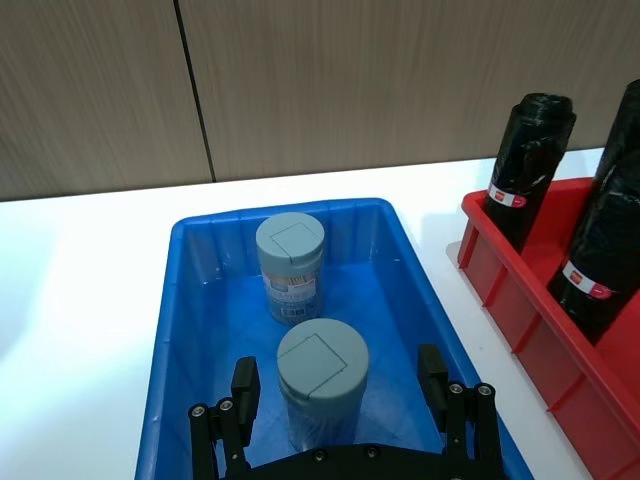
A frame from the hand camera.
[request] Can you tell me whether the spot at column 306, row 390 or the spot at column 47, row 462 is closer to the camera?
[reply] The spot at column 306, row 390, it seems.
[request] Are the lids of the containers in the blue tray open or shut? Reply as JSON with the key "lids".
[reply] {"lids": "shut"}
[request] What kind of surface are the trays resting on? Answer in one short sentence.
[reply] The trays are resting on a smooth white surface.
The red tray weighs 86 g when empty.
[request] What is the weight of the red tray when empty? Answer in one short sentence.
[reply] The red tray weighs 86 g when empty.
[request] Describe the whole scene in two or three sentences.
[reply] A black gripper reaches over a blue plastic tray holding two clear containers with grey-green lids. To the right, a red tray holds black, plastic-wrapped rolls with small red and white labels. Both trays sit on a white surface in front of wood-grain panels.
